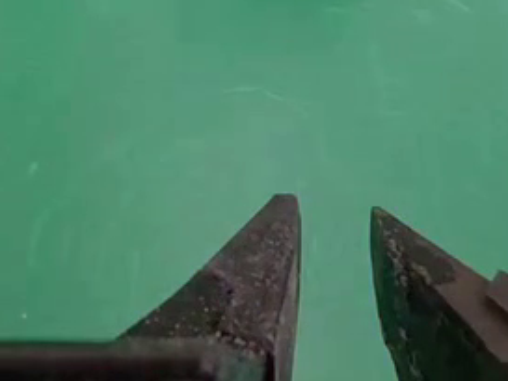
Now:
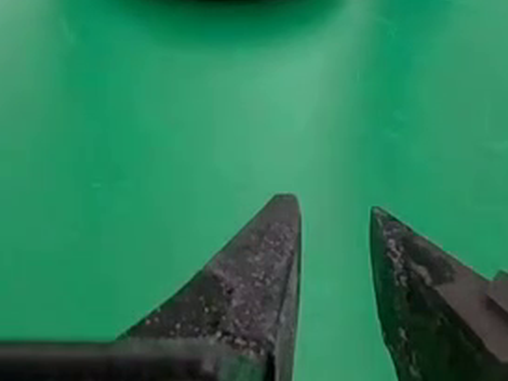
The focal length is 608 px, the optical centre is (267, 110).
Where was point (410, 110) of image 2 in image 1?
out of view
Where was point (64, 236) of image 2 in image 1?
out of view
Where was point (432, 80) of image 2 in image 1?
out of view
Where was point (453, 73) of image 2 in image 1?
out of view
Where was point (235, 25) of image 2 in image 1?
out of view
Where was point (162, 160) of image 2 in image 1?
out of view
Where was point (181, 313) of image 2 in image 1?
on the gripper
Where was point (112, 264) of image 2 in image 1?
out of view
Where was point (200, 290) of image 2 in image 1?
on the gripper
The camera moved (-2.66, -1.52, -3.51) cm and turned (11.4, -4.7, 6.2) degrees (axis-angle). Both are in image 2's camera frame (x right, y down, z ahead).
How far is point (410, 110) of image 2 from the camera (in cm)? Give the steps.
Same point in image 1: out of view, so can't triangulate
Depth: about 32.0 cm
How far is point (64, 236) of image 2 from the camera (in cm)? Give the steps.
Same point in image 1: out of view, so can't triangulate
Depth: about 25.1 cm
